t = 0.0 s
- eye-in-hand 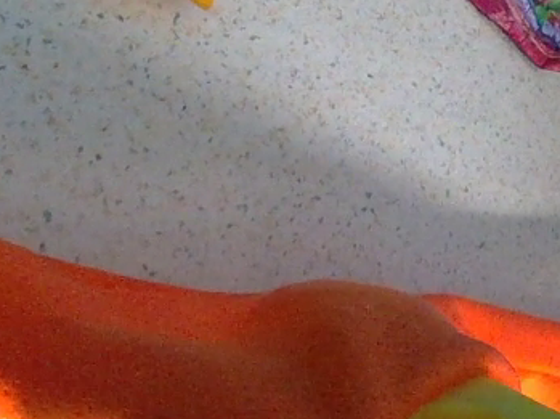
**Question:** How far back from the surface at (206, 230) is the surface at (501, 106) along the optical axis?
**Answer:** approx. 15.6 cm

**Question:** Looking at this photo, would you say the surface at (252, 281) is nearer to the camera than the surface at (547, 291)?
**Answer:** yes

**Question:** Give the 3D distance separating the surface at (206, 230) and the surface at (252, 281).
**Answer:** approx. 3.4 cm

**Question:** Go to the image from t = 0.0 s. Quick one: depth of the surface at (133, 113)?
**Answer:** approx. 26.5 cm

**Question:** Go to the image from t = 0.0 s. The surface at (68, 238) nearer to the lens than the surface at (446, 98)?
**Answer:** yes

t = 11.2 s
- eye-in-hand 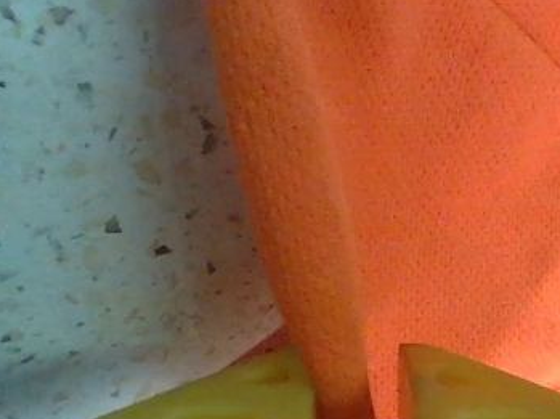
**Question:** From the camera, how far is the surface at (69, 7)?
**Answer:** approx. 7.1 cm

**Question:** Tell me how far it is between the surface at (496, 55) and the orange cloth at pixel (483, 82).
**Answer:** approx. 0.5 cm

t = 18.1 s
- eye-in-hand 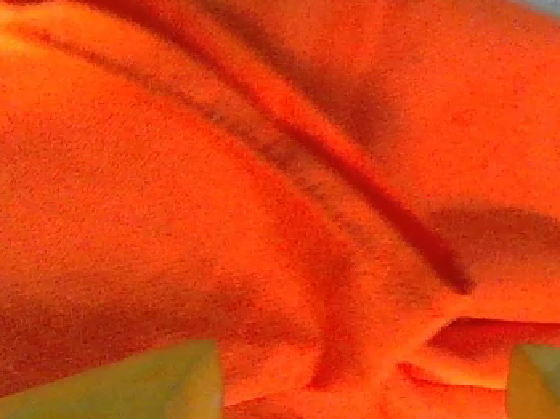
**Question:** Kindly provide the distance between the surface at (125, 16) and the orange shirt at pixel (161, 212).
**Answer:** approx. 5.1 cm

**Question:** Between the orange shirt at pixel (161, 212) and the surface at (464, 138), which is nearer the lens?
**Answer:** the orange shirt at pixel (161, 212)

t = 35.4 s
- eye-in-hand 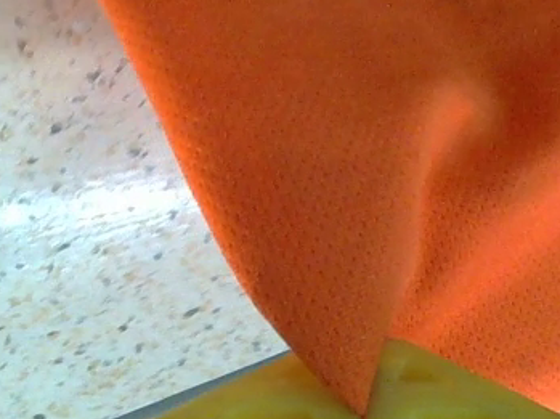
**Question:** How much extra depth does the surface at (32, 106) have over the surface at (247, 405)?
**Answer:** approx. 9.9 cm

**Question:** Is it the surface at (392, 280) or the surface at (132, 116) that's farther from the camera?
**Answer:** the surface at (132, 116)

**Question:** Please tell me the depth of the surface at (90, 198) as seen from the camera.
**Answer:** approx. 19.0 cm

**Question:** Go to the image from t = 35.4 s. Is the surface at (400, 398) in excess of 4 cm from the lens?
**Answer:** yes

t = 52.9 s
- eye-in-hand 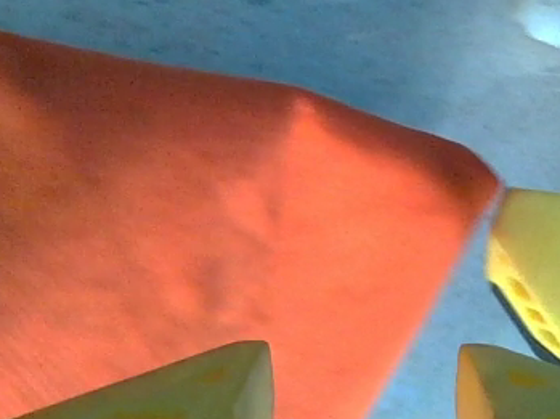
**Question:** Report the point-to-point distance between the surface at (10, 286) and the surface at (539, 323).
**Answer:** approx. 14.4 cm

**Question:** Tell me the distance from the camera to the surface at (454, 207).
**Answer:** approx. 19.1 cm

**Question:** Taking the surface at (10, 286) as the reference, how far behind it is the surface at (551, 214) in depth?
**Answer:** approx. 3.5 cm

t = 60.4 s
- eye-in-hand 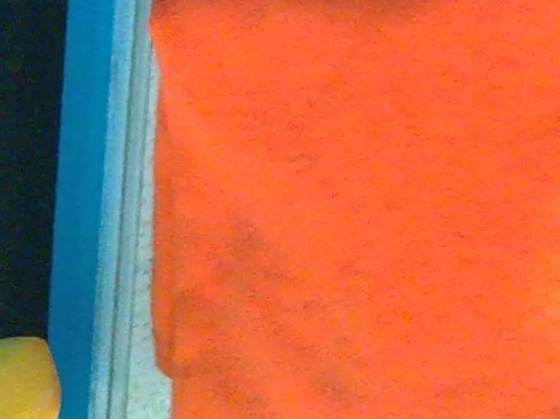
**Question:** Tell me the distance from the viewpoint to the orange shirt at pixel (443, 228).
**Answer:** approx. 21.8 cm

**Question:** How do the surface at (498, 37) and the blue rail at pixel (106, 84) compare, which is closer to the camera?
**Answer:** the surface at (498, 37)

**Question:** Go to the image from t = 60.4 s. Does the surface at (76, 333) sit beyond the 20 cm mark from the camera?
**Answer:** yes

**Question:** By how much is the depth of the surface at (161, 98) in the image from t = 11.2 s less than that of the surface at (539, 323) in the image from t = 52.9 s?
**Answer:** 10.6 cm

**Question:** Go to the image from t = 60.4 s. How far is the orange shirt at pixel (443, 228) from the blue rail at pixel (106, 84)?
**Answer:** approx. 21.3 cm

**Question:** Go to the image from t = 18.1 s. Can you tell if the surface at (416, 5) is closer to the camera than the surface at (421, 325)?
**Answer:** no

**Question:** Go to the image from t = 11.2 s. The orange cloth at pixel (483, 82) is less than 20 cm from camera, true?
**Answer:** yes

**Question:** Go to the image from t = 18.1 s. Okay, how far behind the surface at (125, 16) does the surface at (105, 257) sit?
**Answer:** approx. 2.2 cm

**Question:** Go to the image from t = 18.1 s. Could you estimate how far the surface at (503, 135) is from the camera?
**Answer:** approx. 21.4 cm

